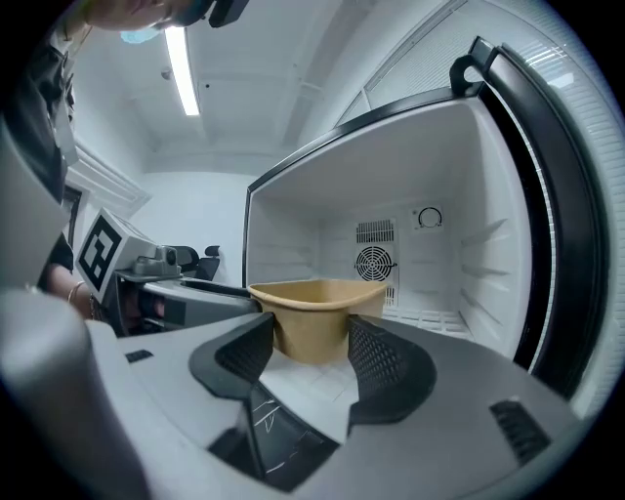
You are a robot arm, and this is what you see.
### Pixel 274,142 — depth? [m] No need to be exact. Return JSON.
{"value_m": 2.50}

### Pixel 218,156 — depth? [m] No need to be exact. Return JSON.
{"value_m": 2.11}

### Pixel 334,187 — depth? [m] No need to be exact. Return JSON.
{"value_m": 0.25}

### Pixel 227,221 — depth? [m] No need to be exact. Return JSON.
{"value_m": 2.14}

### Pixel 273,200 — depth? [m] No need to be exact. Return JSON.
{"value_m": 0.31}

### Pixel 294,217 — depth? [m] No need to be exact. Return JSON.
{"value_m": 0.37}

